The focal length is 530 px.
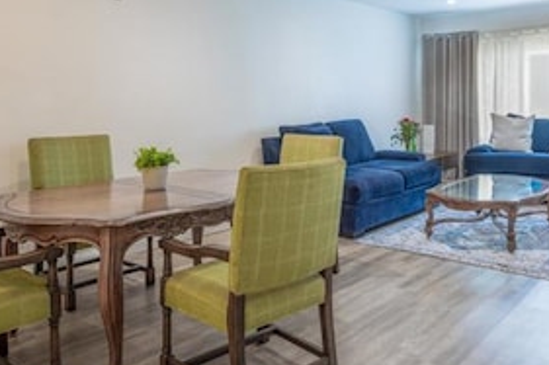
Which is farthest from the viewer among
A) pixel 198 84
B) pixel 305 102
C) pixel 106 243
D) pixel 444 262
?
pixel 305 102

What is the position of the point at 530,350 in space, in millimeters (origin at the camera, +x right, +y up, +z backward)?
(1240, -795, -2632)

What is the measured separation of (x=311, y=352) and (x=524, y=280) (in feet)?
6.09

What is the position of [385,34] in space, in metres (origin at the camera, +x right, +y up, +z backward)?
(1.60, 2.14, -7.30)

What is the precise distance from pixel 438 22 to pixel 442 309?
5763 mm

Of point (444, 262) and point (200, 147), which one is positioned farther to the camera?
point (200, 147)

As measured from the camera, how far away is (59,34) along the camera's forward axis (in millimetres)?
3741

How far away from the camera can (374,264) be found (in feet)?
13.0

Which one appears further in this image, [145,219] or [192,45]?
[192,45]

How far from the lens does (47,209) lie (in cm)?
242

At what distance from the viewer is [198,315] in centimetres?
224

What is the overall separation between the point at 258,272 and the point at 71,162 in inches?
71.9

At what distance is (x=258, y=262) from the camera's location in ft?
6.76

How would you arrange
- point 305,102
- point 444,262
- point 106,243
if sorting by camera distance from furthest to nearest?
point 305,102, point 444,262, point 106,243

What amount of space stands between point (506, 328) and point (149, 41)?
3298 millimetres

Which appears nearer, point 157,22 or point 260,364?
point 260,364

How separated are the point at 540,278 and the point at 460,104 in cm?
443

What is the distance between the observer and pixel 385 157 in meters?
5.97

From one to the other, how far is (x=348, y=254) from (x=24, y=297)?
256cm

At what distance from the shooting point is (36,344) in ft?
9.48

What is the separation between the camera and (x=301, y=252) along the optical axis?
7.24ft

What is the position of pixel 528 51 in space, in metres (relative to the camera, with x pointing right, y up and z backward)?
(3.48, 1.80, -6.95)

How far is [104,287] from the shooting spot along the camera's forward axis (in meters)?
2.29
